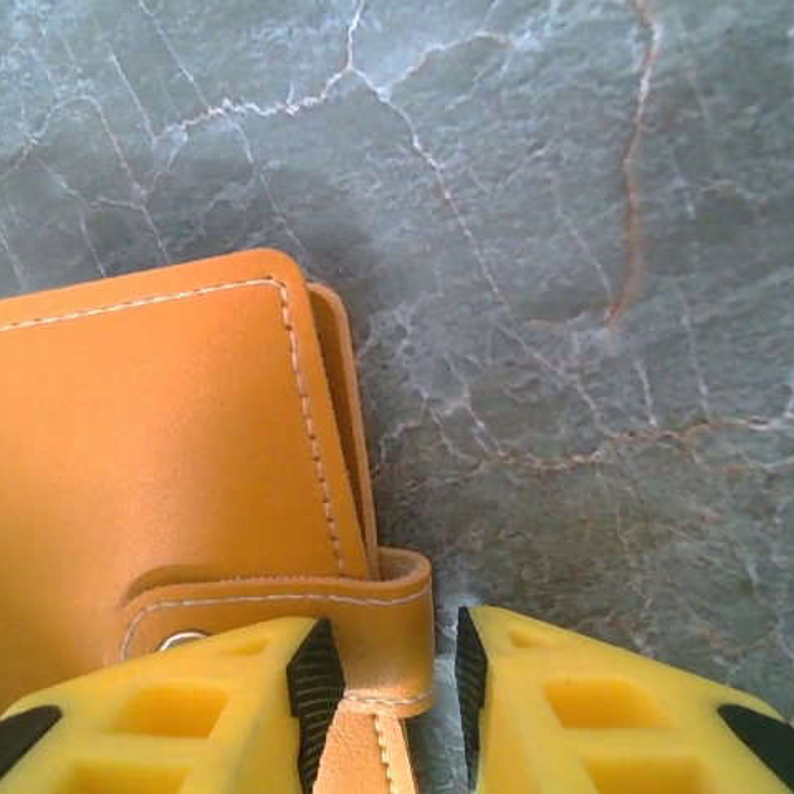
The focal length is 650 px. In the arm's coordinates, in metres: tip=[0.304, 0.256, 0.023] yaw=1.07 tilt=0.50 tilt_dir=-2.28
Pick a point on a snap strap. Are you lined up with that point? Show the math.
Snap strap: at (348, 604)
Going straight down, the gripper lands at: (388, 634)
Error right in the picture ≈ -0.002 m
Error up in the picture ≈ 0.010 m
Picture right, in the arm's axes = (cos(yaw), sin(yaw)) = (cos(1.07), sin(1.07)) = (0.480, 0.877)
Picture up, in the arm's axes = (-sin(yaw), cos(yaw)) = (-0.877, 0.480)
Move = error right * picture right + error up * picture up = -0.002 * (0.480, 0.877) + 0.010 * (-0.877, 0.480) = (-0.010, 0.003) m
New position = tip + move = (0.304, 0.256) + (-0.010, 0.003) = (0.294, 0.259) m
Distance to move = sqrt((-0.010)^2 + 0.003^2) = 0.010 m
Lined up (within 0.02 m)? 0.010 < 0.02, so yes
